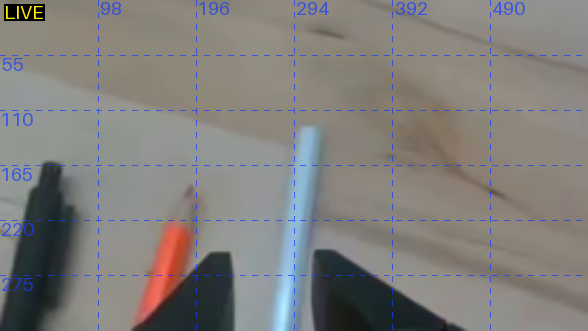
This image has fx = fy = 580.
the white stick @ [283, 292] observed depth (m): 0.153
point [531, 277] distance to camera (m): 0.154
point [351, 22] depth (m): 0.198
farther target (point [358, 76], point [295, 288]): point [358, 76]
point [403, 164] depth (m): 0.171
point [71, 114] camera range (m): 0.185
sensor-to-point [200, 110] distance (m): 0.183
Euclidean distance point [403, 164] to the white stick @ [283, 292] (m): 0.050
